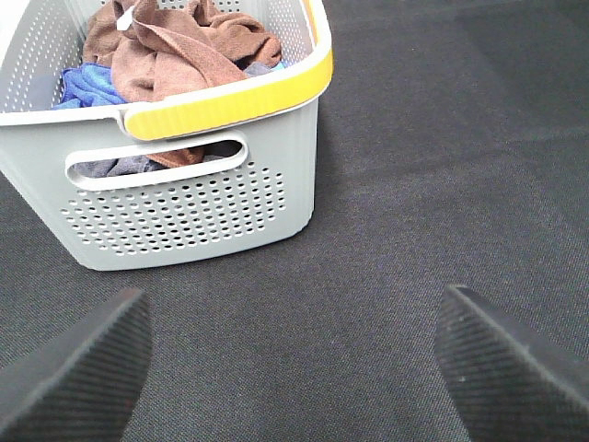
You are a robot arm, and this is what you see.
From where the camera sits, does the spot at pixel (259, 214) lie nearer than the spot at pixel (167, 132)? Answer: no
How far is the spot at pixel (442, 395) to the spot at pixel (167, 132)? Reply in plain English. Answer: roughly 26.2 centimetres
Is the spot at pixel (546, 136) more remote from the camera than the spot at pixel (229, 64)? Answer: yes
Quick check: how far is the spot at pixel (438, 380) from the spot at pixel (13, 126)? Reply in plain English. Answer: The distance is about 32.8 centimetres.
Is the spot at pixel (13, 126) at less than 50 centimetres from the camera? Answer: yes
